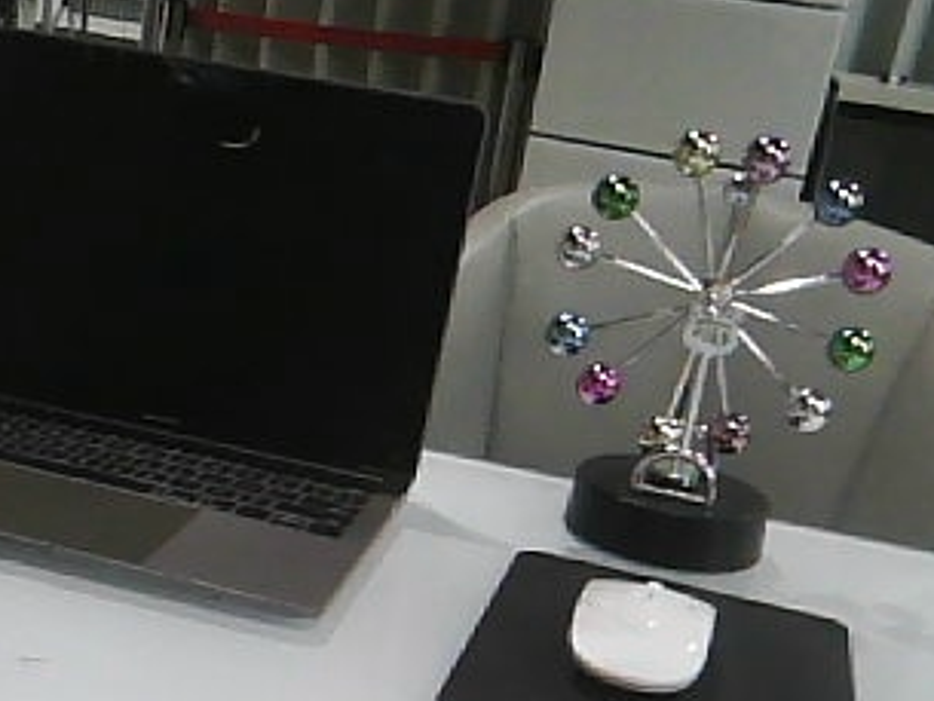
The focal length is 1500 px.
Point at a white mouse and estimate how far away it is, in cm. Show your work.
Location: (641, 635)
Edges: (575, 619), (705, 651)
Apparent span = sqrt((705 - 575)**2 + (651 - 619)**2) = 134 px
True span ~ 5.5 cm
Depth = focal length * true span / apparent span = 1500 * 5.5 / 134 = 61.6 cm
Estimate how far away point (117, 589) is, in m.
0.665
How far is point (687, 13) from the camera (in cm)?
306.7
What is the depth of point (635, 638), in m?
0.635
